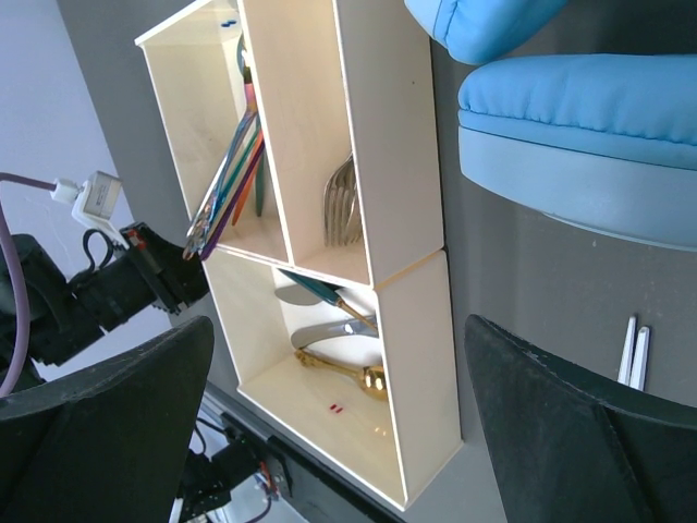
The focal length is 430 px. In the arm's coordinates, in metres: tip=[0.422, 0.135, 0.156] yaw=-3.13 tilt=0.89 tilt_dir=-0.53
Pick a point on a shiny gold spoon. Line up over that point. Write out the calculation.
Shiny gold spoon: pixel (371, 380)
Spot straight below the gripper: (520, 225)
Offset right in the image ≈ -0.096 m
Offset up in the image ≈ -0.167 m
Image right, in the arm's axes = (cos(yaw), sin(yaw)) = (cos(-3.13), sin(-3.13)) = (-1.000, -0.012)
Image up, in the arm's axes = (-sin(yaw), cos(yaw)) = (0.012, -1.000)
Move = offset right × image right + offset up × image up = -0.096 × (-1.000, -0.012) + (-0.167) × (0.012, -1.000) = (0.094, 0.168) m
New position = tip + move = (0.422, 0.135) + (0.094, 0.168) = (0.516, 0.303) m
Length of the move = √(0.094² + 0.168²) = 0.193 m
Already lined up (within 0.02 m)? 0.193 ≥ 0.02, so no
